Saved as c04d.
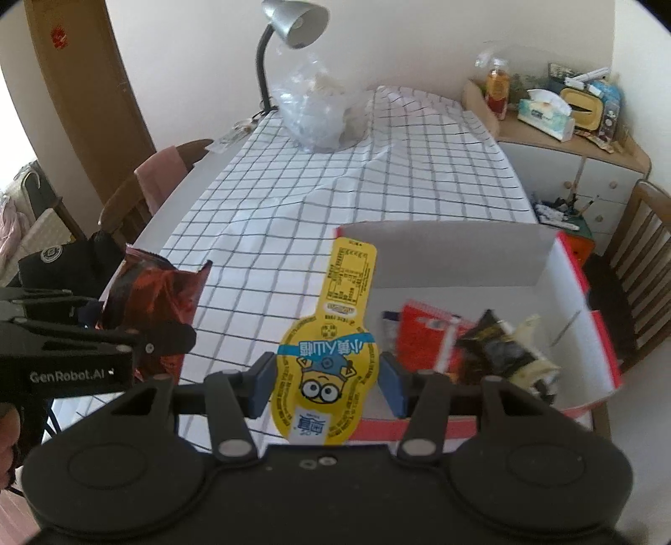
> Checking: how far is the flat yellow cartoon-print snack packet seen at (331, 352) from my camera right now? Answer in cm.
~14.4 centimetres.
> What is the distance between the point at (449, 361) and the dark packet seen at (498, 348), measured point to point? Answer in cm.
~5.3 centimetres.
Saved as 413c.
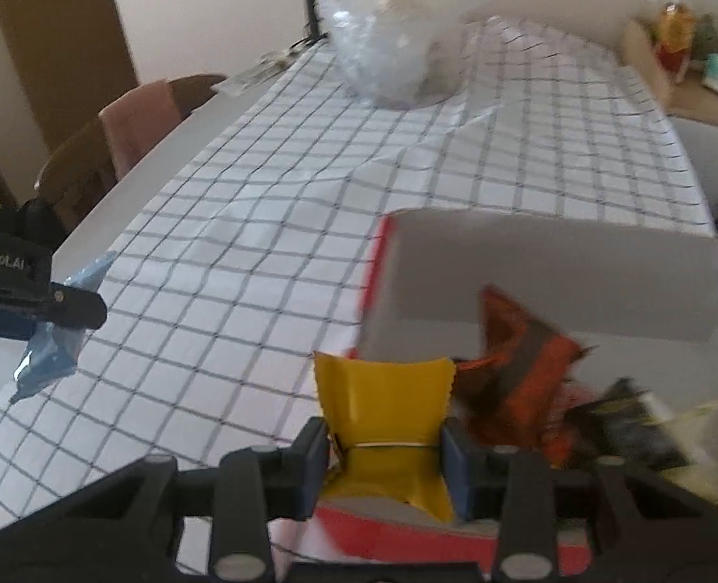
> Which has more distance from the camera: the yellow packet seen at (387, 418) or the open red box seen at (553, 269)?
The open red box.
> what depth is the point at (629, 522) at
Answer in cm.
~6.0 centimetres.
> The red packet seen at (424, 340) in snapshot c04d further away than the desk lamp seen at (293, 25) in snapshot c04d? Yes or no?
No.
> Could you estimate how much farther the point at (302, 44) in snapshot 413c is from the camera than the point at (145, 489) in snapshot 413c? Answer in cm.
~84.9 centimetres.
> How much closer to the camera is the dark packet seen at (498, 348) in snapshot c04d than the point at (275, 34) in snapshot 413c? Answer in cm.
80.1 centimetres.
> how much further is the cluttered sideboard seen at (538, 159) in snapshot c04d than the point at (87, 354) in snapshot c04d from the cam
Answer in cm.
~55.6 centimetres.
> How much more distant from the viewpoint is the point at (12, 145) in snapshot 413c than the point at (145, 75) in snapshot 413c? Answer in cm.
~49.5 centimetres.
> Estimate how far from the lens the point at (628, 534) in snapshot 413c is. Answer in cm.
~5.7 centimetres.
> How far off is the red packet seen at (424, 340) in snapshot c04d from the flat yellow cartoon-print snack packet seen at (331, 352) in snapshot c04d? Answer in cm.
~20.2 centimetres.
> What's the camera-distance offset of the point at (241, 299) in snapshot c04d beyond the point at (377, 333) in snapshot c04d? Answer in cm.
~6.4 centimetres.
